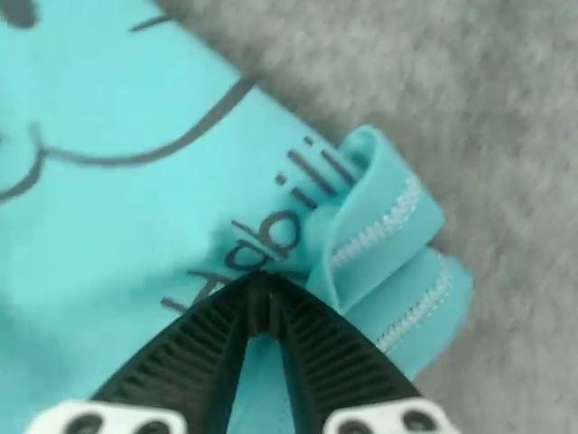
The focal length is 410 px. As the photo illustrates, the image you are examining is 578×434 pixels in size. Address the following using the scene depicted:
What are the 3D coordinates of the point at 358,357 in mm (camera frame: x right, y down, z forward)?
(14, 32, 93)

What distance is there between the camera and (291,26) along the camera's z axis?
11.6cm

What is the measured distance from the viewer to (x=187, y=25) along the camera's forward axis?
11.1 cm

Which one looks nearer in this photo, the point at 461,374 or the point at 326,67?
the point at 326,67

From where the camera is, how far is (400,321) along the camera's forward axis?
12.5 centimetres

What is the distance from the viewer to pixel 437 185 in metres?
0.13

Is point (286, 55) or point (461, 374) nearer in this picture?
point (286, 55)

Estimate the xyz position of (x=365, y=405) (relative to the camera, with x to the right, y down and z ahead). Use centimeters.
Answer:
(1.3, 3.7, 8.0)

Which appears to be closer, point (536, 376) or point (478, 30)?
point (478, 30)

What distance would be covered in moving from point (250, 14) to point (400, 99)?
0.165 ft

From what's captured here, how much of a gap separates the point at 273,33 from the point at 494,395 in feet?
0.49

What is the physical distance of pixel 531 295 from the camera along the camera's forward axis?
0.15 metres

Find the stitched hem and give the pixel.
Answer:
(397, 245)

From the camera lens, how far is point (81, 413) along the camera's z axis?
69 millimetres

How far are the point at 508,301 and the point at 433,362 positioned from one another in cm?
3.5

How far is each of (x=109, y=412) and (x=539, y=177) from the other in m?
0.14

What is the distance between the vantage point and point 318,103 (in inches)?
4.77

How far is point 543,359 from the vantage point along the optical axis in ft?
0.51
